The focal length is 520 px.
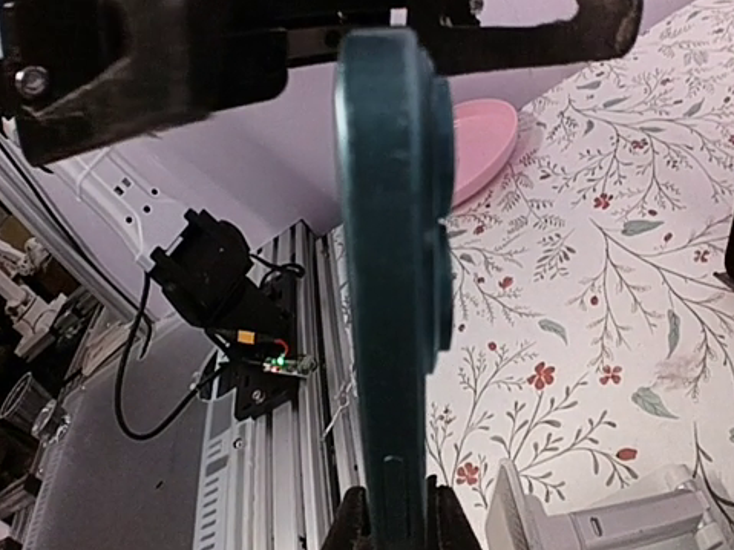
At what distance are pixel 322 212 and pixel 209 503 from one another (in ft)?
1.393

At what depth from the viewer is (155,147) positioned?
636 mm

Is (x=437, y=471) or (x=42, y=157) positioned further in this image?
(x=437, y=471)

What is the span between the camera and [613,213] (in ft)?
1.217

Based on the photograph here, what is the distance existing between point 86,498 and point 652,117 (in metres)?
0.735

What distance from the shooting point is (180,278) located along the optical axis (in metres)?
0.429

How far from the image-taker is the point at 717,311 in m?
0.261

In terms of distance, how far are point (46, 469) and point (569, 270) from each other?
2.450 feet

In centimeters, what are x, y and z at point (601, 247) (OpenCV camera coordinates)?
(17.2, -1.9, 35.6)

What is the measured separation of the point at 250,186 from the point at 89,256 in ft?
0.874

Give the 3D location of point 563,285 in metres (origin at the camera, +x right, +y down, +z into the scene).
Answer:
(0.140, 0.009, 0.355)

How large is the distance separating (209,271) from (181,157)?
0.901ft

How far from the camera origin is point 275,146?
655mm

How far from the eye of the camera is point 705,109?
0.378 metres

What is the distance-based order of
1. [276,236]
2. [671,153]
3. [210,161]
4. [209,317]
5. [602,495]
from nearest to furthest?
1. [602,495]
2. [671,153]
3. [209,317]
4. [210,161]
5. [276,236]

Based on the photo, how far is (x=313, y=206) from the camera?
0.708 metres

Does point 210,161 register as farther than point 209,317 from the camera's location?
Yes

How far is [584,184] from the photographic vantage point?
16.38 inches

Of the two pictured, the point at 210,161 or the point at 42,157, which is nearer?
the point at 42,157

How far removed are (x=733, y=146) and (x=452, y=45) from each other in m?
0.336

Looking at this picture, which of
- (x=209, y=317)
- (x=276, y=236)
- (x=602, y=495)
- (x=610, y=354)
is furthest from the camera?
(x=276, y=236)

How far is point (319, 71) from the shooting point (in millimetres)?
606

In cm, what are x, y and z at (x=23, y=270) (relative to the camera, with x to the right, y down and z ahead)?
(-84.8, 0.2, 110.1)
